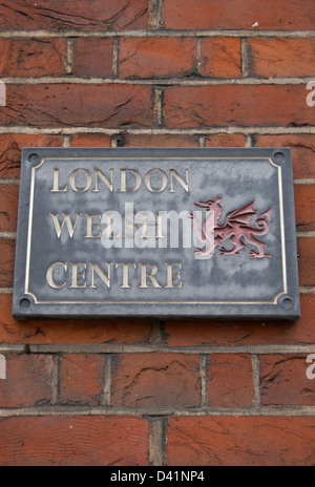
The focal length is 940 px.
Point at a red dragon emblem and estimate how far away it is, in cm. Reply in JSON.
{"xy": [231, 229], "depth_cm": 114.9}
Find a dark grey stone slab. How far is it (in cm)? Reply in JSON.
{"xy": [149, 251], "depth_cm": 114.2}
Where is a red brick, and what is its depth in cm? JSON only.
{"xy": [155, 380], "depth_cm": 112.4}
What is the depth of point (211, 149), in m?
1.173
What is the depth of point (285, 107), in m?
1.206
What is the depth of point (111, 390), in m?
1.122
